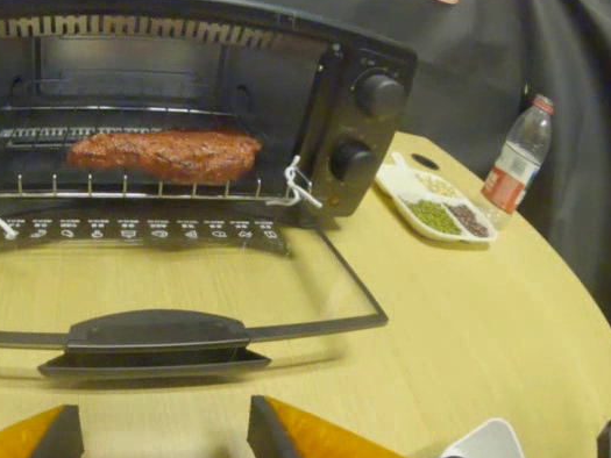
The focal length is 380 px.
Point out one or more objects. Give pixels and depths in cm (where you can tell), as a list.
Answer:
- black electric oven [153,98]: 39.0 cm
- water bottle [519,160]

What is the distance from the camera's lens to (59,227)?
229 millimetres

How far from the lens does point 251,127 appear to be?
0.386m

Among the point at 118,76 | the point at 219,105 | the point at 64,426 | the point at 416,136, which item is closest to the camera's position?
the point at 64,426

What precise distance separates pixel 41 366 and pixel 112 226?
0.144 m

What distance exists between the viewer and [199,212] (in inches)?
11.42

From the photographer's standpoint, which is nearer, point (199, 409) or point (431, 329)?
point (199, 409)

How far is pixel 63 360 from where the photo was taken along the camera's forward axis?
14.4 centimetres

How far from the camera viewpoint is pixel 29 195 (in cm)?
21.3

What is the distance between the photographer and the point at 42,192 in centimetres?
22.0

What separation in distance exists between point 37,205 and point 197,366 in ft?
0.618

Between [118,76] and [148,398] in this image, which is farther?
[118,76]

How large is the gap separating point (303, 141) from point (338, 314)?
153mm

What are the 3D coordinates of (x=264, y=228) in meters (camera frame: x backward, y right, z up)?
(-0.319, -0.035, 0.001)

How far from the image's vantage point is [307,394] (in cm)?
20.9

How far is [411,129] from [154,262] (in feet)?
2.414

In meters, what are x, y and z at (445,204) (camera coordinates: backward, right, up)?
(-0.494, 0.200, 0.039)

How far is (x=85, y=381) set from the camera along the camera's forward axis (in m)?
0.158
